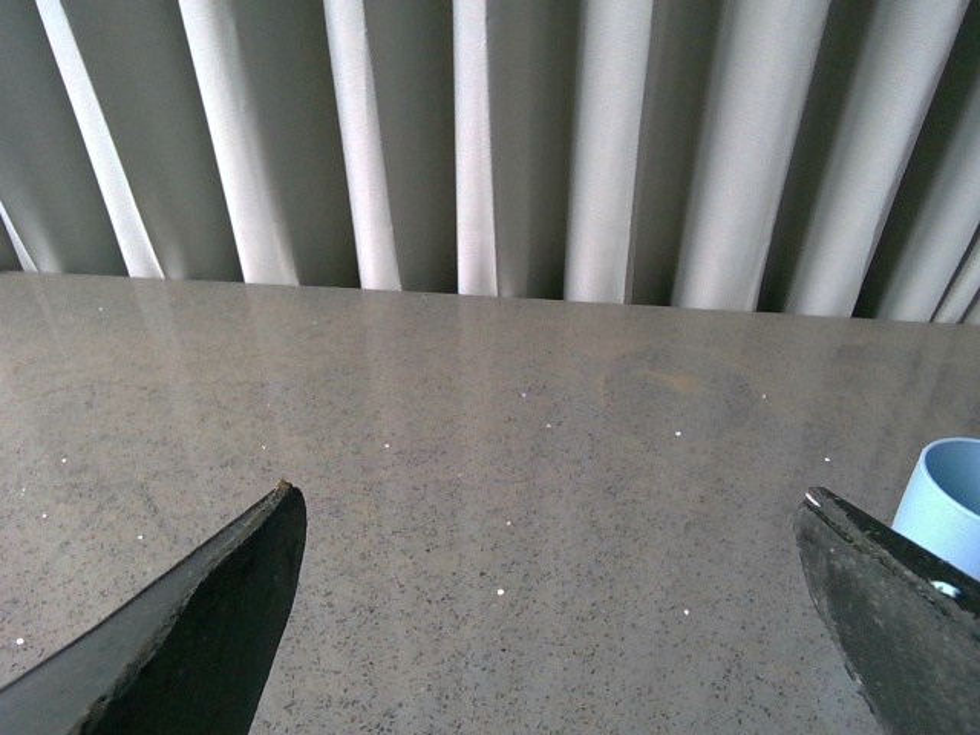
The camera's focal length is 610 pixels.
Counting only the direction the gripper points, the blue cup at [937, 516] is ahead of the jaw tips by 0.16 metres.
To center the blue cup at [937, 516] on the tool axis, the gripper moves 0.22 metres right and 0.15 metres down.
